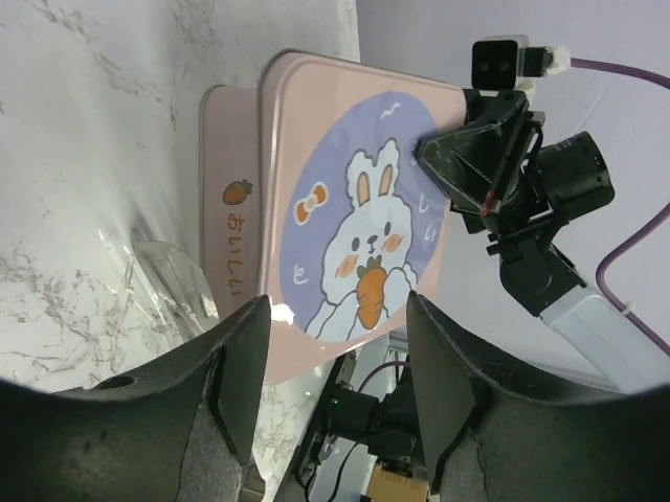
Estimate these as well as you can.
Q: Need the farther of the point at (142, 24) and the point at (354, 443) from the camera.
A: The point at (354, 443)
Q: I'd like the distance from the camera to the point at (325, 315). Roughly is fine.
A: 25 centimetres
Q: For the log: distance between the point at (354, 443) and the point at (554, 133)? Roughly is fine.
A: 59 centimetres
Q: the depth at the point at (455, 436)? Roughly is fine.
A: 8 centimetres
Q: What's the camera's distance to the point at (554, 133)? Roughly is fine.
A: 52 centimetres
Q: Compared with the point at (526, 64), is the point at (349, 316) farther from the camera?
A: No
